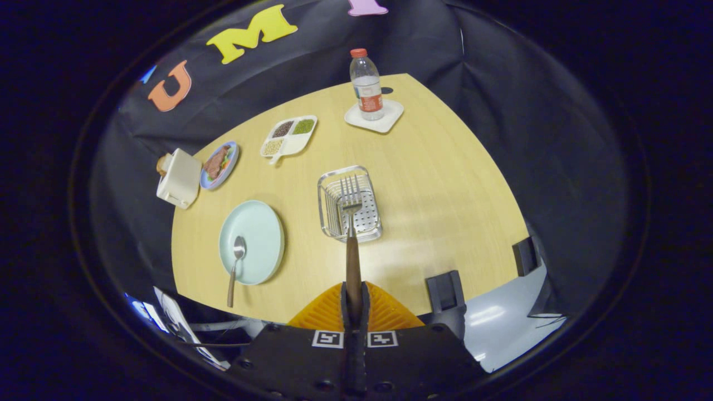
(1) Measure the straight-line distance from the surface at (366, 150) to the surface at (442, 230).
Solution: 9.9 inches
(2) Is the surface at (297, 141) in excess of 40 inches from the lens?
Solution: No
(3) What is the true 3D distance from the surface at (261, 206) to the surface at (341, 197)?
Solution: 7.5 inches
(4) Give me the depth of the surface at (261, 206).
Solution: 13.9 inches
